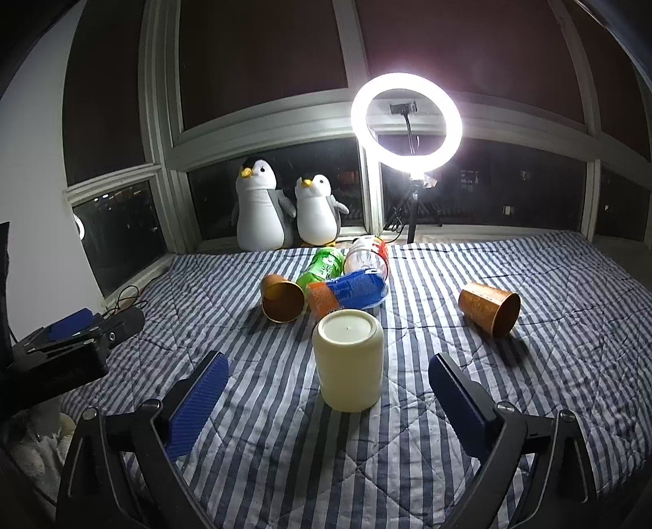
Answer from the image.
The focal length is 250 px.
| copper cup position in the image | (282, 303) |
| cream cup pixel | (348, 360) |
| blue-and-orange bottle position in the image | (350, 295) |
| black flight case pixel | Black flight case not visible. |
